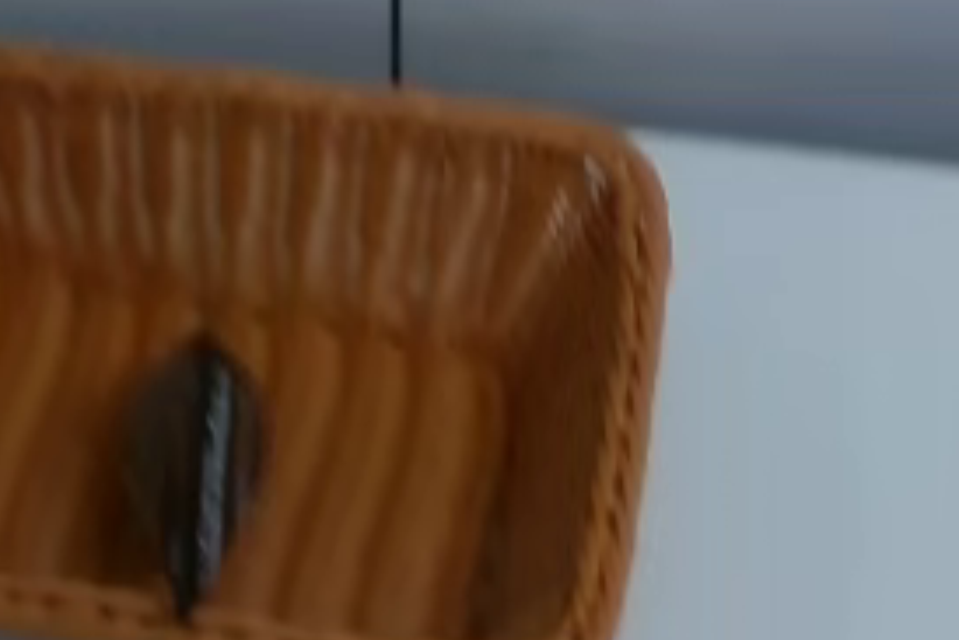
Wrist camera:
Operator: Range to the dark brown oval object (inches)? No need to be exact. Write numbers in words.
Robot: twenty-two inches
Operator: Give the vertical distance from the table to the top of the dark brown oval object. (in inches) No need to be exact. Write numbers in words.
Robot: five inches
